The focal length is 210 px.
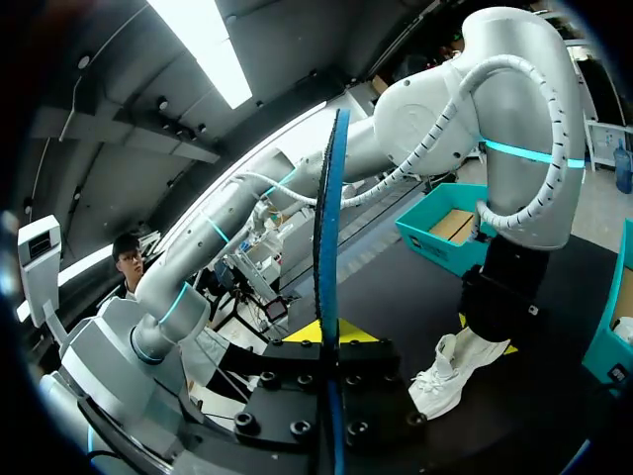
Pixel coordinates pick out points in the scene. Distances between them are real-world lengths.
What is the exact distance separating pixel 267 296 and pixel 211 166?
3.779 metres

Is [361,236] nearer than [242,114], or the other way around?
[361,236]

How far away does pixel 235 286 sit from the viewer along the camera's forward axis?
230.6 cm

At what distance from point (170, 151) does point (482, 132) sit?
11.771 ft

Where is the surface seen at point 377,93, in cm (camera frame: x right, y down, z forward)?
(114.0, -380.5, 419.2)

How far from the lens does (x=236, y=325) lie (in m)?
3.551

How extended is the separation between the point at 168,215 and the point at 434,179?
18.804ft

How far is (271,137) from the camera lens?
4194mm

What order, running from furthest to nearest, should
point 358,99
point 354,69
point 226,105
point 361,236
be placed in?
point 358,99 > point 354,69 > point 226,105 > point 361,236

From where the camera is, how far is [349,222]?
1618mm

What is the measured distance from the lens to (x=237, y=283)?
7.957ft

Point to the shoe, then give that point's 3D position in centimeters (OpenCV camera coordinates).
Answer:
(450,370), at (20.0, 21.5, 26.2)

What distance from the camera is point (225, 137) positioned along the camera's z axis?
3974 millimetres

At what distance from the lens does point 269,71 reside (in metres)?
2.743

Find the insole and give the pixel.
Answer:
[325,246]

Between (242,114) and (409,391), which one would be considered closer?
(409,391)

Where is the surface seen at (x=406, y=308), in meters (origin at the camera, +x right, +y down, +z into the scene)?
(0.228, 0.200, 0.594)

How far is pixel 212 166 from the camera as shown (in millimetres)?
4121

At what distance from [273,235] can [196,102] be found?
3.169 meters
